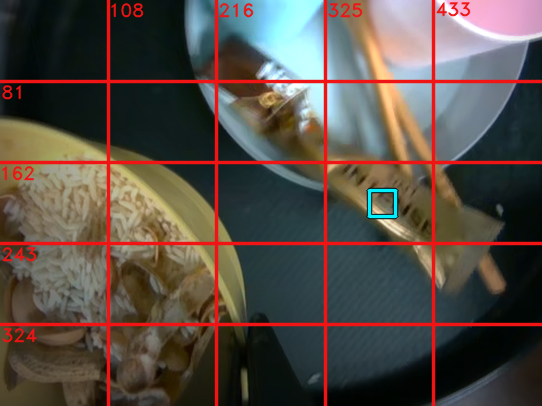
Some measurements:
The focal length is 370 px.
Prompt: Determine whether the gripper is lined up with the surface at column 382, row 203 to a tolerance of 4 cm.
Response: no

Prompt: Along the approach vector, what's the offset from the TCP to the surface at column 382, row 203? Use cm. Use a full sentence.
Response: The remaining forward travel before the fingers are even with the surface at column 382, row 203 is 8.8 cm.

